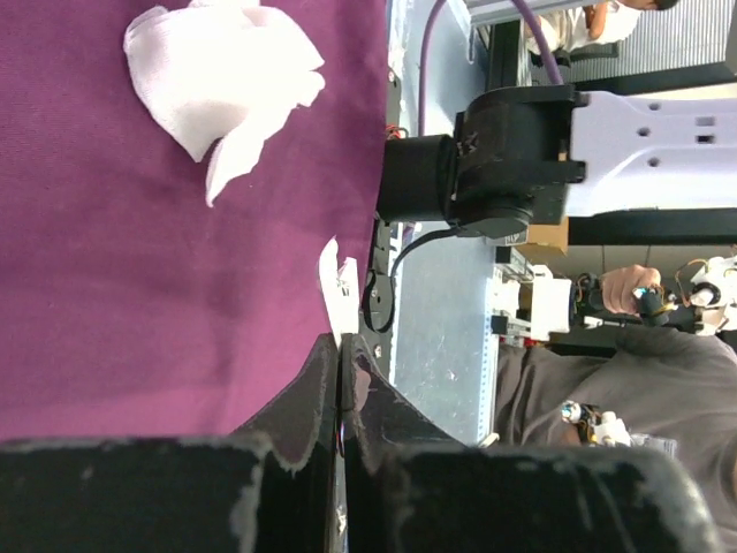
(1) Of the point at (156, 69) and the point at (618, 403), which one is farther from the camera?
Solution: point at (618, 403)
(2) How much distance separates the camera from the point at (108, 327)? Give it in centimetres. Just the number.
Solution: 19.0
(3) Is it the point at (40, 269) or the point at (182, 152) that's farther from the camera?
Solution: point at (182, 152)
(4) From this vantage point, how far off is the point at (289, 77)? Give it in centimetres. Just the number.
Solution: 22.2
